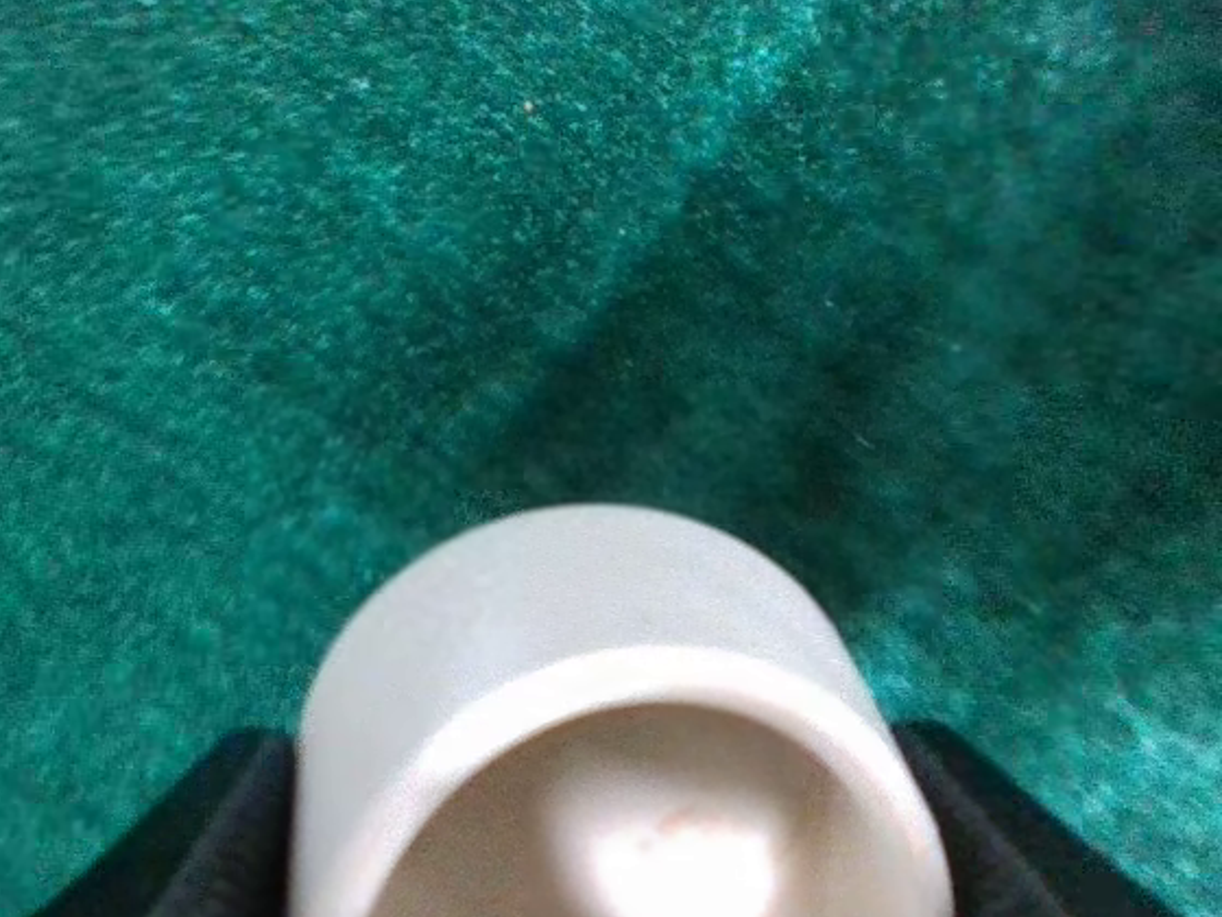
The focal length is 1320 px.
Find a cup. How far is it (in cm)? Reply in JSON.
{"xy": [603, 782], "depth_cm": 11.7}
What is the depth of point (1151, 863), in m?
0.197
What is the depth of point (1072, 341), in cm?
17.4
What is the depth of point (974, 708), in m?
0.190
